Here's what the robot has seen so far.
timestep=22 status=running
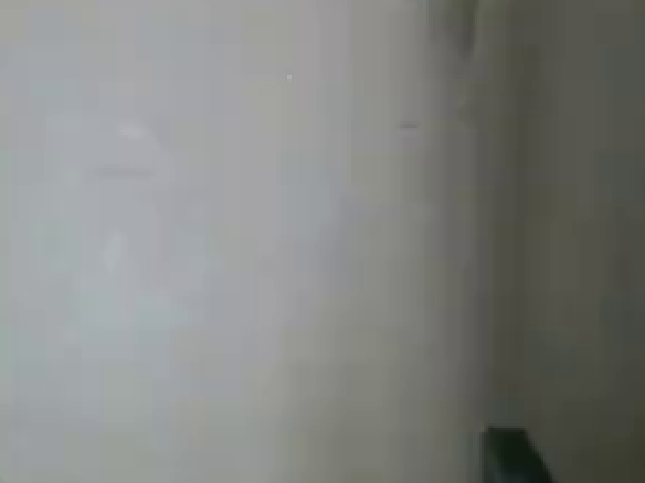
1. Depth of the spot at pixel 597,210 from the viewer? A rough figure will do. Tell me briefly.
It's 59 centimeters away.
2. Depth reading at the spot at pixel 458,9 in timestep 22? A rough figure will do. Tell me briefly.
55 centimeters from the camera.
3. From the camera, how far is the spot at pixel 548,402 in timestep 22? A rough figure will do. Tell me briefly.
That's 63 centimeters.
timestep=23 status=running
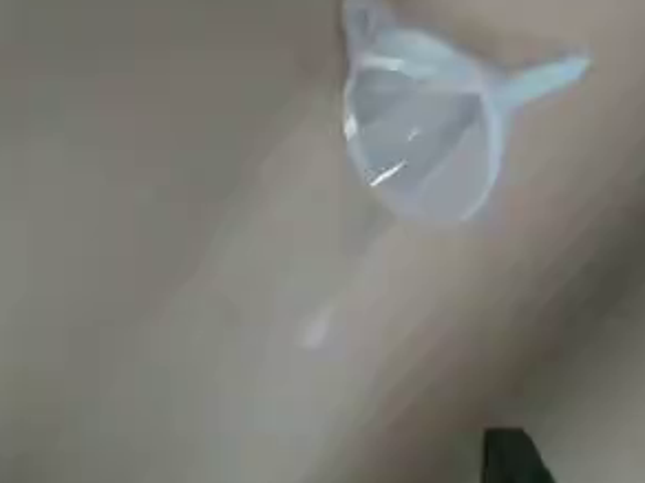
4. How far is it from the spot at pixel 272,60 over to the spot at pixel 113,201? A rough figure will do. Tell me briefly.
Somewhere around 9 centimeters.
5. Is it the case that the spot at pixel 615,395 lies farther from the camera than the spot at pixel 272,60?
Yes.
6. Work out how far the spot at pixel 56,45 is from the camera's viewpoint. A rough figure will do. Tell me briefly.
I'd say 33 centimeters.
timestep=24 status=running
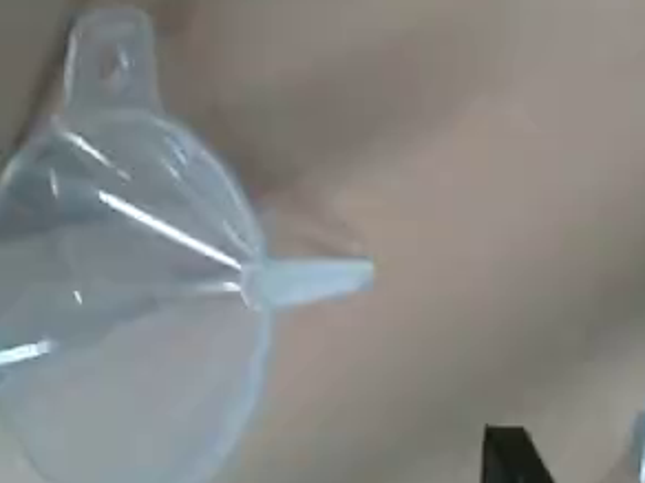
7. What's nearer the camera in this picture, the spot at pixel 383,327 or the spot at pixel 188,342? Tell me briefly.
the spot at pixel 188,342
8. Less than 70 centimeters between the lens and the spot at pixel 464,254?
Yes.
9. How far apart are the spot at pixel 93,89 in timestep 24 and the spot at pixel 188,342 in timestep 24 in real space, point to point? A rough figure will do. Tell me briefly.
10 centimeters or so.
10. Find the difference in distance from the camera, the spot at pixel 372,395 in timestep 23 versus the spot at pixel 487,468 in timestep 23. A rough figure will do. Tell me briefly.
That's about 35 centimeters.
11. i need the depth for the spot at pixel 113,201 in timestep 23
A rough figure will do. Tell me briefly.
Maybe 37 centimeters.
